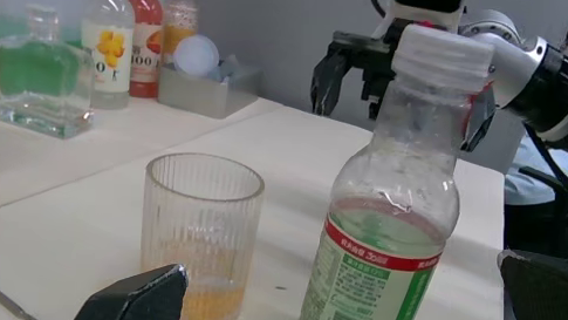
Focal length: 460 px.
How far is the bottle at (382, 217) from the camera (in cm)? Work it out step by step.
True span: about 5.7 cm
Edge pixels: (330, 202), (448, 236)
Span in the image = sqrt((448 - 330)^2 + (236 - 202)^2) = 123 px
Distance from the camera = focal length * true span / span in the image = 460 * 5.7 / 123 = 21.3 cm
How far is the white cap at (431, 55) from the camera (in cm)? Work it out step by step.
True span: about 3.8 cm
Edge pixels: (398, 47), (488, 71)
Span in the image = sqrt((488 - 398)^2 + (71 - 47)^2) = 93 px
Distance from the camera = focal length * true span / span in the image = 460 * 3.8 / 93 = 18.8 cm
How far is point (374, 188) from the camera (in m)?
0.208
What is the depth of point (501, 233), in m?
0.500
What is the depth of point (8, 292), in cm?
27.9
